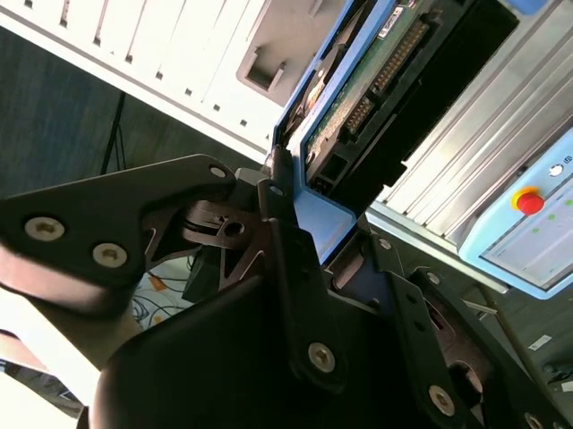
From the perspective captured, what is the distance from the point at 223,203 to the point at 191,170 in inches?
0.55

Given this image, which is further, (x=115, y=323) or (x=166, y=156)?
(x=166, y=156)

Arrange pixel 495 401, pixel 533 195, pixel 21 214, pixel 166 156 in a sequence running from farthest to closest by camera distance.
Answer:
pixel 166 156, pixel 533 195, pixel 495 401, pixel 21 214

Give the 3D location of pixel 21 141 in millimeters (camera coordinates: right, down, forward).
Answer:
(-1032, -274, 1368)

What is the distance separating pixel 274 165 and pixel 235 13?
1.106ft

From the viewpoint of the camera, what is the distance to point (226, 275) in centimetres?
11.1

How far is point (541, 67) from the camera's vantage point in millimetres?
424

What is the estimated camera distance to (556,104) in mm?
448

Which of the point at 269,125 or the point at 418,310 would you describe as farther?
the point at 269,125

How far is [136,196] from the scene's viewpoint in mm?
87

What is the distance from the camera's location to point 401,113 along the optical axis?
11.8cm

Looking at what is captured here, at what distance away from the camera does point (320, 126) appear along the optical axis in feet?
0.51

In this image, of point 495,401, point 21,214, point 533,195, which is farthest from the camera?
point 533,195

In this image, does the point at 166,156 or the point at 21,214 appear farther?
the point at 166,156

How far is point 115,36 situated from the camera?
421 millimetres

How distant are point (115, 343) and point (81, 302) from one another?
1.0 cm

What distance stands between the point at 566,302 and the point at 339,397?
2.22 metres

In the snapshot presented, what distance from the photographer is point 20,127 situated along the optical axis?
133.6cm

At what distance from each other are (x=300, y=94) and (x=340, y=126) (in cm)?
11.5

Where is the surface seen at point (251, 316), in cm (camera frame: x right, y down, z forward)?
(-0.7, 2.3, 7.6)

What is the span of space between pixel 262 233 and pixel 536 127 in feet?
1.68

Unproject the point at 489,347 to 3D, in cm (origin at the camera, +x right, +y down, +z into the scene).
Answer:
(5.9, 3.9, 10.1)

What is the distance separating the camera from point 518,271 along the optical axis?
21.85 inches
